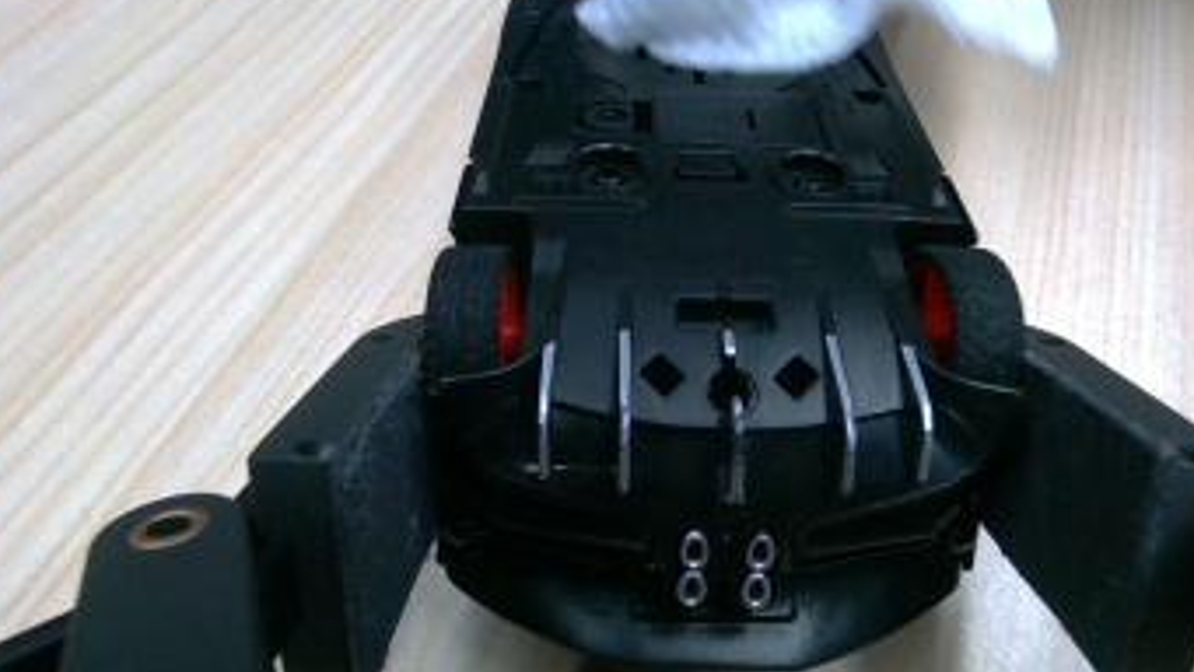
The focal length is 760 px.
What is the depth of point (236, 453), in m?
0.126
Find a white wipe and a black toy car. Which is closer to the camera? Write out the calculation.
White wipe: at (737, 5), depth ≈ 11.3 cm
Black toy car: at (723, 344), depth ≈ 7.5 cm
Compare the depths: 7.5 < 11.3
Closer: black toy car
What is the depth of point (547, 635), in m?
0.080
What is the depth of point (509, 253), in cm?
8.2
